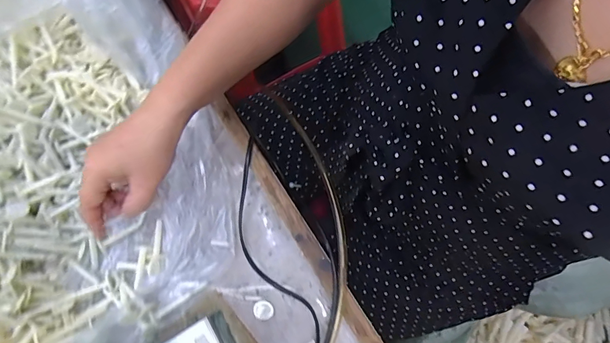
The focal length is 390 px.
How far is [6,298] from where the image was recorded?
0.362m

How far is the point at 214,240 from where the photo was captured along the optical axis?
42.3 cm

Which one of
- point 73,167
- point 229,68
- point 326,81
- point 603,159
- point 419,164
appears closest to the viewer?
point 603,159

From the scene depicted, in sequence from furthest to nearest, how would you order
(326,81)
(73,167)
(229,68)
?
1. (326,81)
2. (73,167)
3. (229,68)

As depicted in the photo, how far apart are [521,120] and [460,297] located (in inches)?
12.43

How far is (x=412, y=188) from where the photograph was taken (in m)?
0.353

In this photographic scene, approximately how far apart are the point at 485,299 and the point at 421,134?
0.241 m

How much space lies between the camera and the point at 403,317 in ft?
1.608

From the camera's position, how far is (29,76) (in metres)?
0.407

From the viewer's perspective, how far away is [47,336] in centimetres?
37.2

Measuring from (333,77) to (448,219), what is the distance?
25.6cm

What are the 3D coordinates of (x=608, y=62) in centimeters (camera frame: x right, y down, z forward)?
(14.7, -5.3, 19.0)

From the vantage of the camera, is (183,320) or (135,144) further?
(183,320)

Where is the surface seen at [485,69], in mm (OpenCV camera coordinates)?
(95, -53, 205)

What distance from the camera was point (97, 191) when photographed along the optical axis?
340mm

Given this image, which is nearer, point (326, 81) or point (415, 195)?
point (415, 195)

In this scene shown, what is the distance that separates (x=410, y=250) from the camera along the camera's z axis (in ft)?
1.493

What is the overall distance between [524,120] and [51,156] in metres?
0.434

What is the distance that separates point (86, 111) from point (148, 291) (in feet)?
0.685

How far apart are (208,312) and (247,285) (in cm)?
4.9

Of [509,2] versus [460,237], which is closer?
[509,2]

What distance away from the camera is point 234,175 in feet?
1.434

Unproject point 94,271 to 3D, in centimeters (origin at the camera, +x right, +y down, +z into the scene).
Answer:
(-22.1, 10.5, 41.1)
